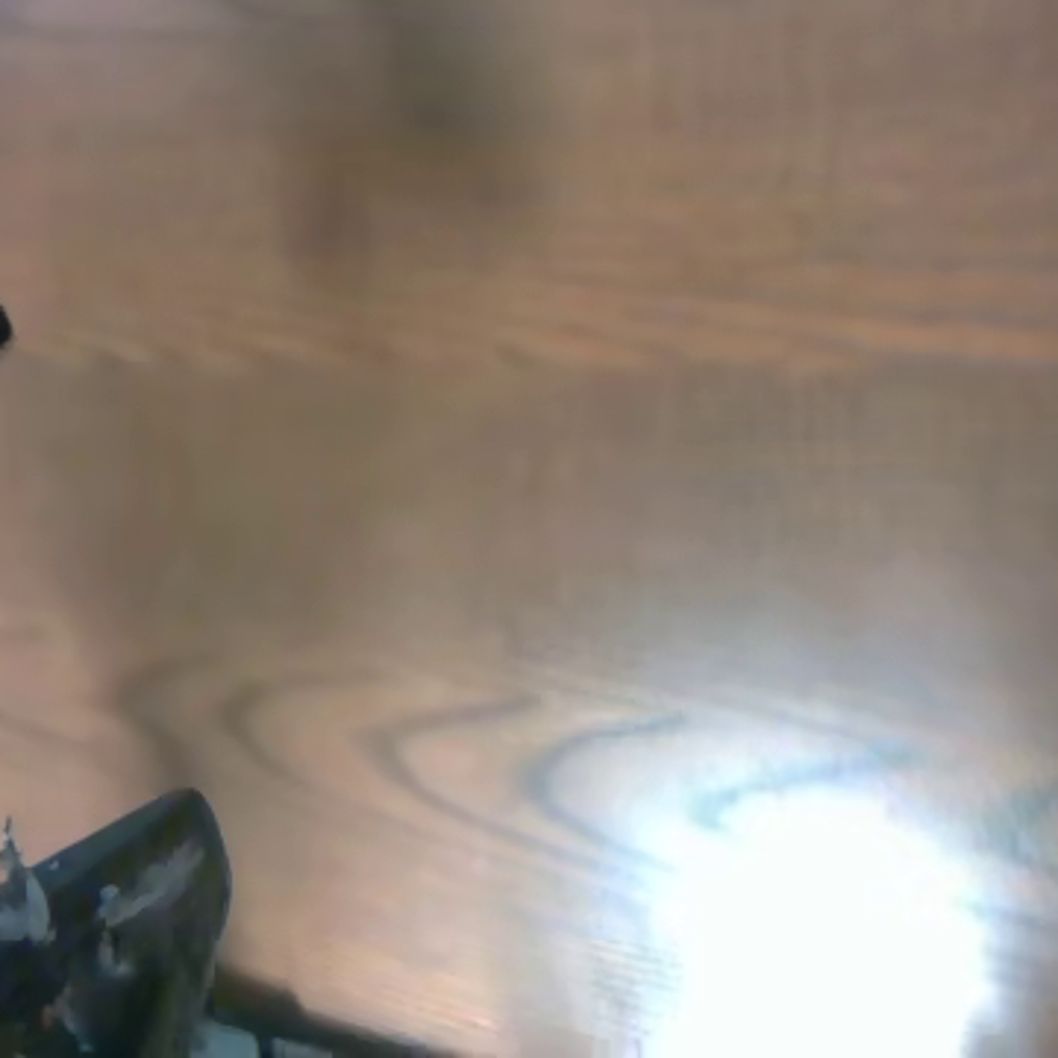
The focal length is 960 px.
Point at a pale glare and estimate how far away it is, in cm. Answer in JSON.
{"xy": [818, 927], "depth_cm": 45.7}
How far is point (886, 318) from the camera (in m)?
0.458
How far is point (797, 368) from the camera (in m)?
0.471
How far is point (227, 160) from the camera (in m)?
0.600
